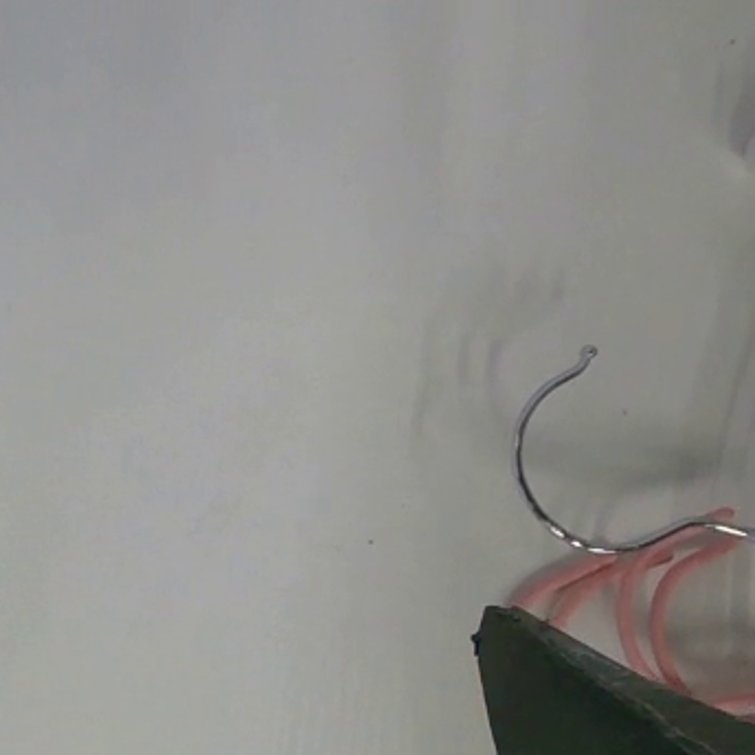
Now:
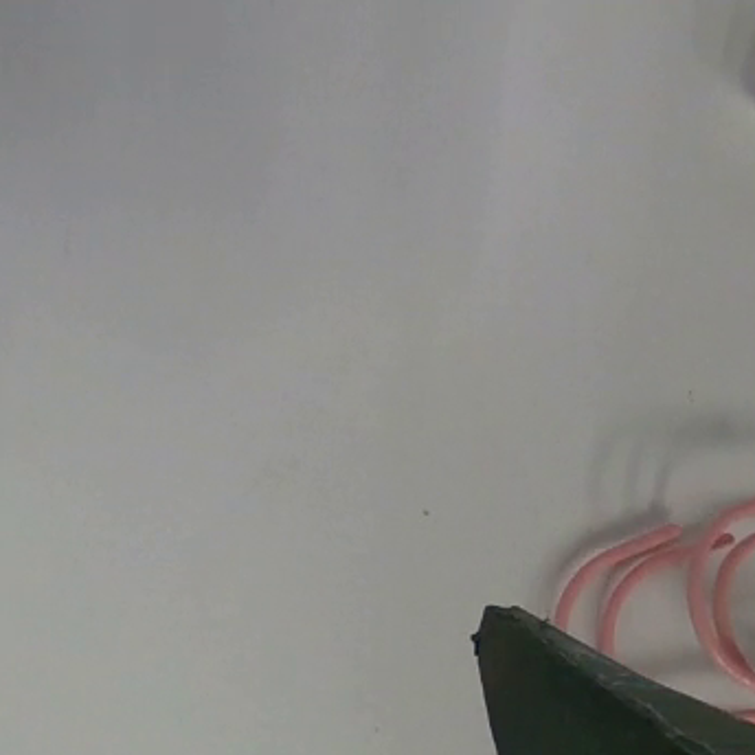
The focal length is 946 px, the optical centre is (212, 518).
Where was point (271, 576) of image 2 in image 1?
[223, 609]
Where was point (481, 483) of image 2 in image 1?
[425, 513]
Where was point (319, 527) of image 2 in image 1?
[268, 561]
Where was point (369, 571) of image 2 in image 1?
[319, 602]
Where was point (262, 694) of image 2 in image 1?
[217, 725]
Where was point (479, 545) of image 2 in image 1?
[425, 573]
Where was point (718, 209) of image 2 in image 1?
[649, 238]
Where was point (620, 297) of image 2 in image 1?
[555, 327]
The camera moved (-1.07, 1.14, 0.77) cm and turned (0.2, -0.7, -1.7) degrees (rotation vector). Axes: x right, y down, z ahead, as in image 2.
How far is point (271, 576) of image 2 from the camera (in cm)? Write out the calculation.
In image 1: (223, 609)
Lens distortion: small
With the camera's turn undone = (223, 609) rotated by (-0.2, 0.7, 1.7) degrees = (232, 613)
Shift in x = 232 - 271 = -39 px
Pixels from centre = 232 - 212 = 20 px
Depth = (focal length * move right - pixels from centre * move ahead) / shift = (946 * (-1.07) - 20 * 0.77) / (-39) = (-1012.22 - 15.4) / (-39) = -1027.62 / (-39) = 26.3 cm
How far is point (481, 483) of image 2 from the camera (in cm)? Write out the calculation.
In image 1: (425, 513)
Lens distortion: small
With the camera's turn undone = (425, 513) rotated by (-0.2, 0.7, 1.7) degrees = (437, 523)
Shift in x = 437 - 481 = -44 px
Pixels from centre = 437 - 212 = 225 px
Depth = (focal length * move right - pixels from centre * move ahead) / shift = (946 * (-1.07) - 225 * 0.77) / (-44) = (-1012.22 - 173.25) / (-44) = -1185.47 / (-44) = 26.9 cm
